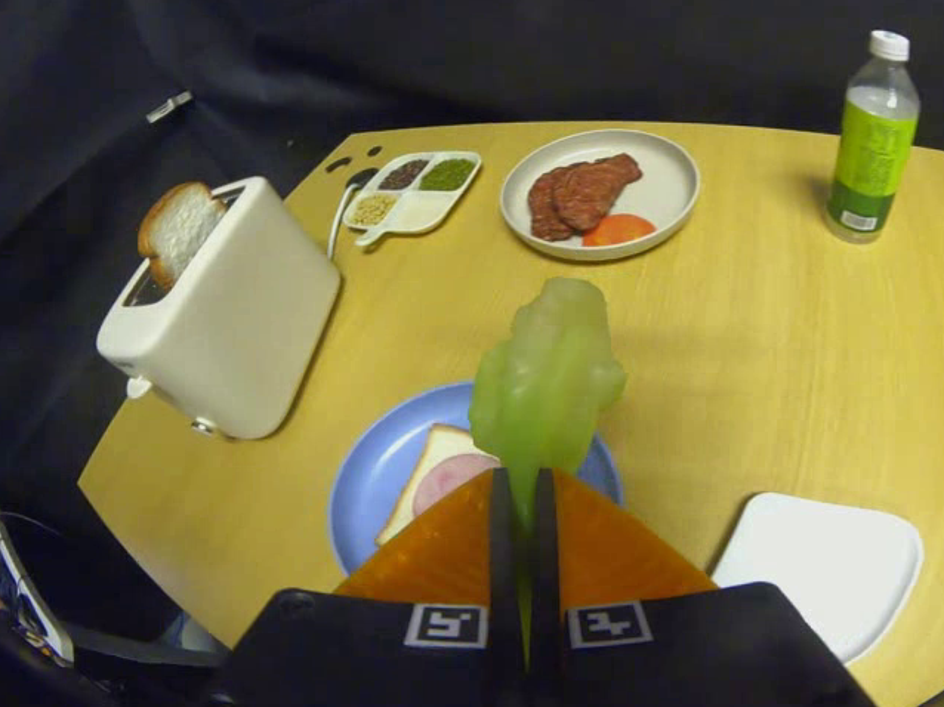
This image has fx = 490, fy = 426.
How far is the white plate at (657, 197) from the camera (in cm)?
52.0
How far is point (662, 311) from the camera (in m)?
0.385
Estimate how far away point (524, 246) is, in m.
0.486
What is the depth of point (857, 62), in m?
0.444
